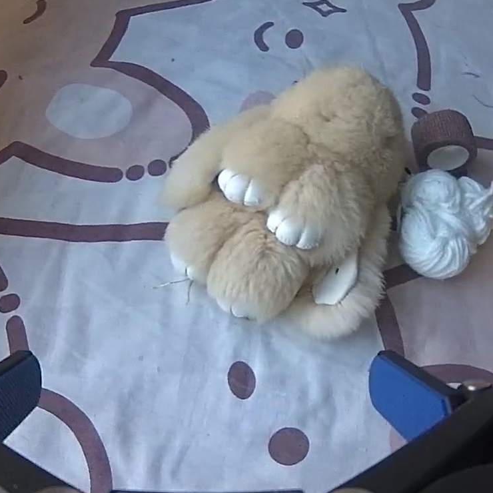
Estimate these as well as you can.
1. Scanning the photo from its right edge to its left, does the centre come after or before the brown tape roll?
after
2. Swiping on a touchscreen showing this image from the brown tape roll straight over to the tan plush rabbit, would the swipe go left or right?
left
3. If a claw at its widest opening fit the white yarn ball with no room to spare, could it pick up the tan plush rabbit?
no
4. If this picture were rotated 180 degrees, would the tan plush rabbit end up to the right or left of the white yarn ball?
right
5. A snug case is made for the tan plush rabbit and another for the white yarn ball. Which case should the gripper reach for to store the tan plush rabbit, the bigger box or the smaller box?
the bigger box
